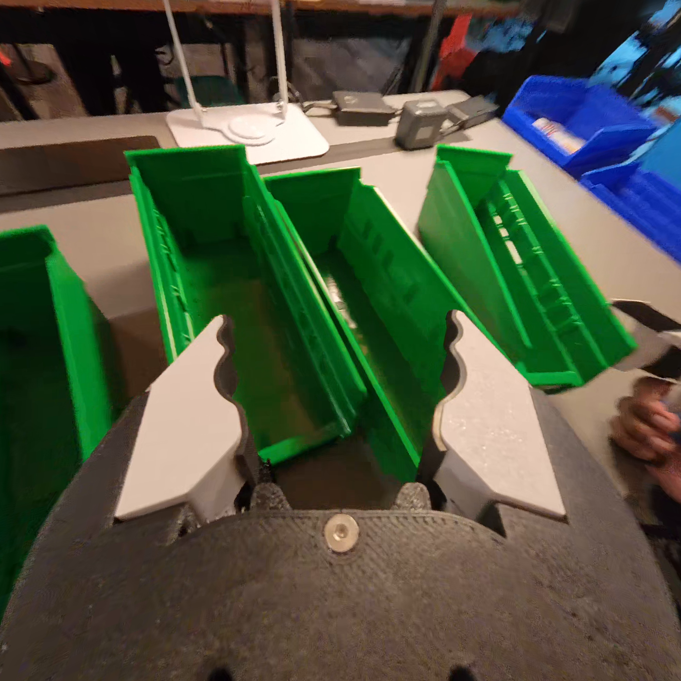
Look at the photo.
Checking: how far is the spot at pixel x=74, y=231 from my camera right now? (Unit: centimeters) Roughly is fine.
33 cm.
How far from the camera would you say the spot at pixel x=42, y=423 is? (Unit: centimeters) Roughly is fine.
23 cm.
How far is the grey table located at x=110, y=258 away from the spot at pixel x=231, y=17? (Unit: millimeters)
1607 mm.
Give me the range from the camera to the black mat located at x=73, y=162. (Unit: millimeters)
379 mm.
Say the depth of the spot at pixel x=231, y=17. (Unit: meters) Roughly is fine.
1.23 m.
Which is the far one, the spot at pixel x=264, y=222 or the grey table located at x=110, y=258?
The grey table located at x=110, y=258.
